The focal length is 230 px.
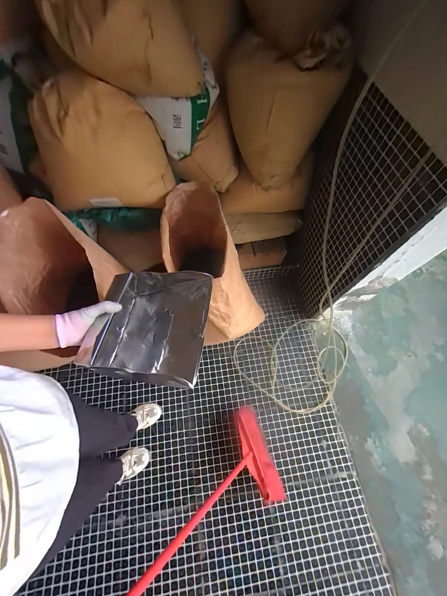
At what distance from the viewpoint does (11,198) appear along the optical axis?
0.90m

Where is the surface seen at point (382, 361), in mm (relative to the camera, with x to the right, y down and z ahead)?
(836, 336, 1171)

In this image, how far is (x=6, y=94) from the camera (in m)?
0.74

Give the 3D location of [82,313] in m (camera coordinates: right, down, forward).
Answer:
(-0.265, 0.031, 0.429)

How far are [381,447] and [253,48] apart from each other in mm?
1608

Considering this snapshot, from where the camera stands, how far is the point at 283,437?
3.392 feet

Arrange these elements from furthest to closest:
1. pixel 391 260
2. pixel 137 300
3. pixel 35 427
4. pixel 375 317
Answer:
pixel 375 317 > pixel 391 260 > pixel 137 300 > pixel 35 427

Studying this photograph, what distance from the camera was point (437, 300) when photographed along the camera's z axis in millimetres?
1314

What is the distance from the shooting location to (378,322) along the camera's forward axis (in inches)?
49.59

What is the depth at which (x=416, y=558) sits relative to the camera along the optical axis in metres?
0.84

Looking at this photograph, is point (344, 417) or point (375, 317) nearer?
point (344, 417)

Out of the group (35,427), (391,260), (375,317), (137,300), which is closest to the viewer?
(35,427)

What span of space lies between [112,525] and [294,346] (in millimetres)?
972

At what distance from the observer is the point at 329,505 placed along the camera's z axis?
0.93 m

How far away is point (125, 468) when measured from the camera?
0.89 meters

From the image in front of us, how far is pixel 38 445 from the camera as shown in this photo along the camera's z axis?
0.33 m

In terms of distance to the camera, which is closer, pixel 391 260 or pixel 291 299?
pixel 391 260

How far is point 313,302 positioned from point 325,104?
2.647 feet

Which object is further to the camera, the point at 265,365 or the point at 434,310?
the point at 434,310

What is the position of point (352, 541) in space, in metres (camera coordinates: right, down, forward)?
(0.520, 0.978, 0.882)

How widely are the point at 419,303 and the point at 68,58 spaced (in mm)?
1808

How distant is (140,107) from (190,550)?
1.56 meters

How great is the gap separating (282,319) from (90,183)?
106.8 centimetres
